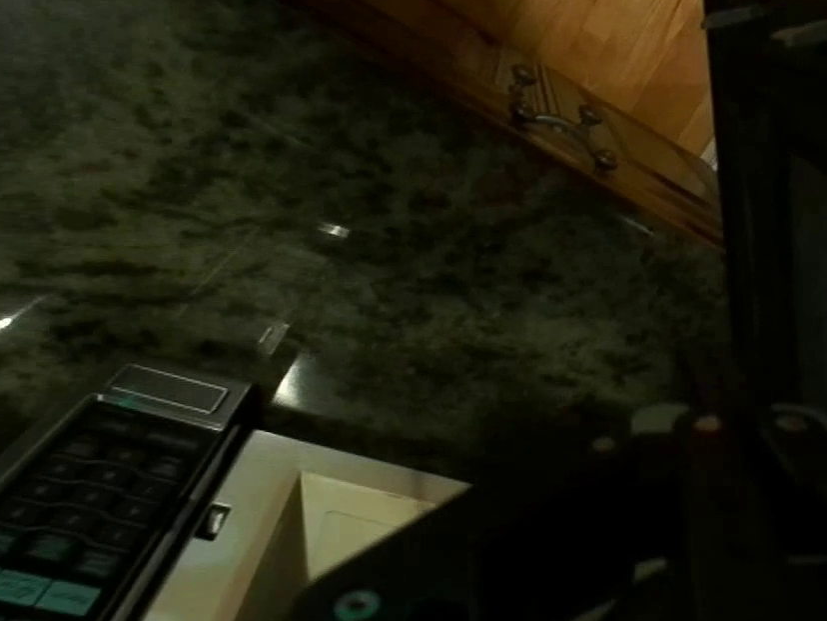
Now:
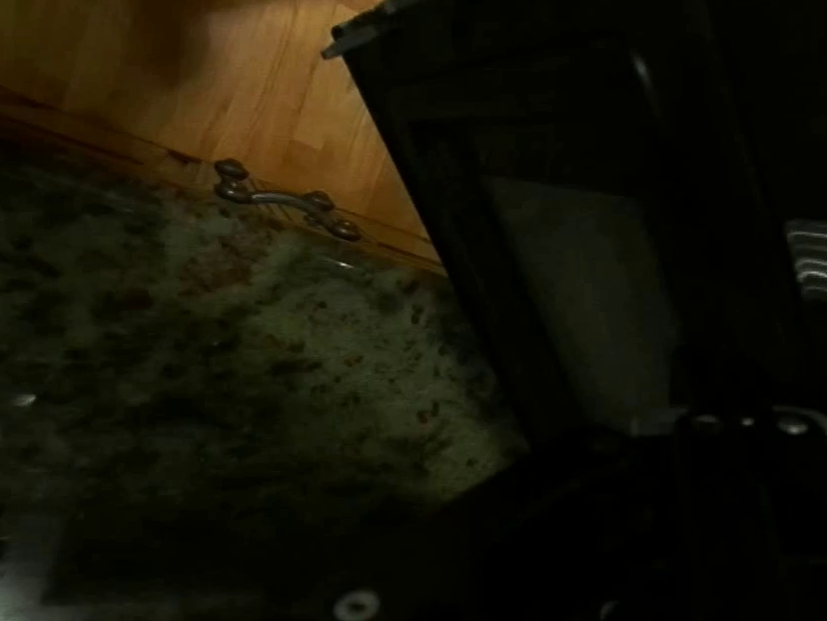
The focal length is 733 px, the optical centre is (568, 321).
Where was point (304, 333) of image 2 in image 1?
[553, 252]
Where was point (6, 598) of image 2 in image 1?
[318, 388]
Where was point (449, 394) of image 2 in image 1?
[657, 327]
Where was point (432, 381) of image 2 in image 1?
[646, 313]
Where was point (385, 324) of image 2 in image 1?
[617, 258]
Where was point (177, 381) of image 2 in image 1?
[454, 267]
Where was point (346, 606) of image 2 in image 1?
on the gripper
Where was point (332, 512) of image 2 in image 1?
[542, 394]
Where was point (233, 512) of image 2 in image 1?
[472, 373]
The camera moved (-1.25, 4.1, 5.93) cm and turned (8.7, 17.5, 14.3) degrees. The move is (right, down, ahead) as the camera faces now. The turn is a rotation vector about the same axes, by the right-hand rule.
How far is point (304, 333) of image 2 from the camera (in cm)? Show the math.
In image 1: (553, 252)
Lens distortion: small
Without the rotation = (553, 252) rotated by (-8.7, -17.5, -14.3) degrees = (319, 398)
Shift in y = 398 - 333 = 65 px
Pixels from centre = 398 - 321 = 77 px
Depth = (focal length × move down - pixels from centre × move ahead) / shift = (733 × 4.1 - 77 × 5.93) / 65 = (3005.3 - 456.61) / 65 = 2548.69 / 65 = 39.2 cm
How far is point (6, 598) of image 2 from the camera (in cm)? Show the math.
In image 1: (318, 388)
Lens distortion: small
Without the rotation = (318, 388) rotated by (-8.7, -17.5, -14.3) degrees = (63, 629)
Shift in x = 63 - 6 = 57 px
Pixels from centre = 63 - 568 = -505 px
Depth = (focal length × move right - pixels from centre × move ahead) / shift = (733 × (-1.25) - (-505) × 5.93) / 57 = (-916.25 - (-2994.65)) / 57 = 2078.4 / 57 = 36.5 cm
